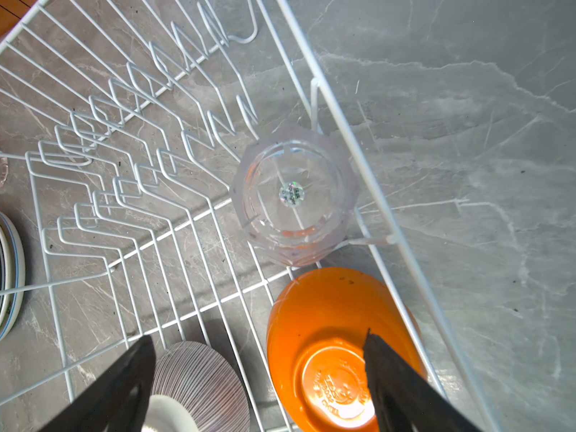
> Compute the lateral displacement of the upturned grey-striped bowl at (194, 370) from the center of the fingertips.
The lateral shift required before the jaws line up with the upturned grey-striped bowl at (194, 370) is 5.3 centimetres to the left.
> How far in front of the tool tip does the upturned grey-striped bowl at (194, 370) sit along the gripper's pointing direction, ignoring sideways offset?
The axial distance from the jaws to the upturned grey-striped bowl at (194, 370) is 6.5 centimetres.
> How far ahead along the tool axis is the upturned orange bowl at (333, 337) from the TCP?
The forward distance from the fingertips along the approach axis to the upturned orange bowl at (333, 337) is 3.4 centimetres.
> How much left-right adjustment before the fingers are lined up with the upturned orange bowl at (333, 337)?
I need to move sideways to line up with the upturned orange bowl at (333, 337), and the move is 4.5 centimetres to the right.
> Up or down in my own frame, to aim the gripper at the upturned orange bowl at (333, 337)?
In gripper coordinates, pointing straight at the upturned orange bowl at (333, 337) requires the gripper to move down.
